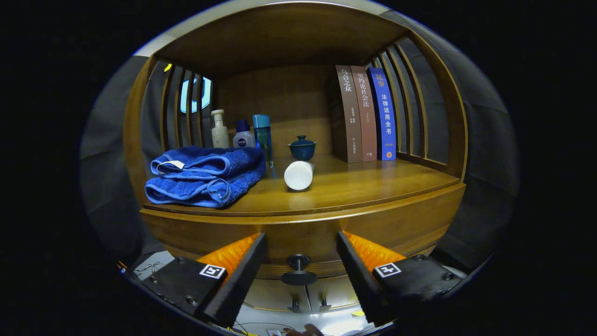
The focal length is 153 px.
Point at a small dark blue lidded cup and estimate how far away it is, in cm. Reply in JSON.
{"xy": [302, 148], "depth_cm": 35.4}
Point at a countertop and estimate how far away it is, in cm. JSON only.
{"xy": [363, 186], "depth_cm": 18.6}
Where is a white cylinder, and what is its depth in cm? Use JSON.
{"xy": [299, 175], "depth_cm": 18.4}
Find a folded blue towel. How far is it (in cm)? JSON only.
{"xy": [205, 176], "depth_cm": 16.4}
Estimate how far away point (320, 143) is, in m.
0.476
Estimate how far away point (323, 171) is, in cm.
27.4
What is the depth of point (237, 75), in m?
0.388
